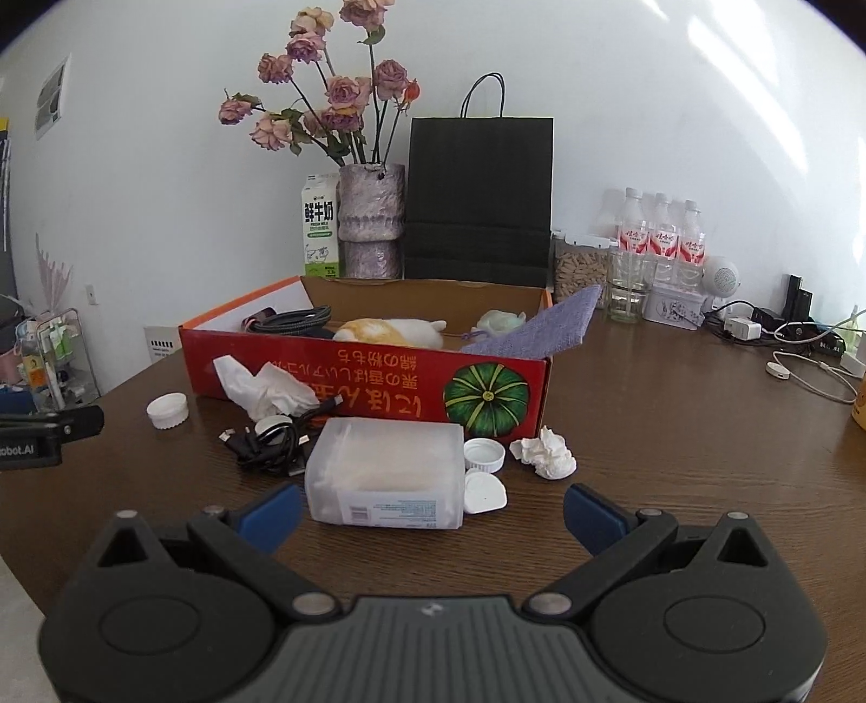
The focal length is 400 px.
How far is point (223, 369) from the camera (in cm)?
25.7
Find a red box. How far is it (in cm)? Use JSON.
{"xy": [494, 396], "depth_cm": 27.0}
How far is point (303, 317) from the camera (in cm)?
41.6
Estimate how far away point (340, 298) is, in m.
0.52
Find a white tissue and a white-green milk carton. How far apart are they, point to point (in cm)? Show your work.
White tissue: at (548, 452), depth ≈ 25.3 cm
White-green milk carton: at (320, 191), depth ≈ 69.8 cm
Gap in the image plane ≈ 52.3 cm
Depth gap = 69.8 - 25.3 = 44.5 cm
Distance = sqrt(gap in the image plane^2 + depth gap^2) = sqrt(52.3^2 + 44.5^2) = 68.7 cm
